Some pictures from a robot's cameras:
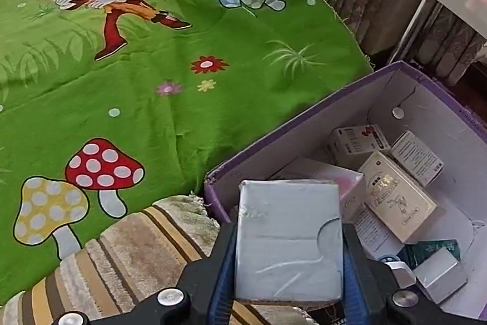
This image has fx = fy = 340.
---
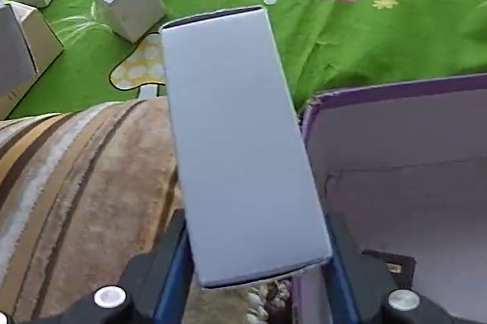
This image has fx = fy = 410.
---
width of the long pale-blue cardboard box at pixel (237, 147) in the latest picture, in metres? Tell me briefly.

The long pale-blue cardboard box at pixel (237, 147) in the latest picture: about 0.035 meters.

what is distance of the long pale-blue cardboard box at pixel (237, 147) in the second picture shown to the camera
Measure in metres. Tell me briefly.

Somewhere near 0.112 meters.

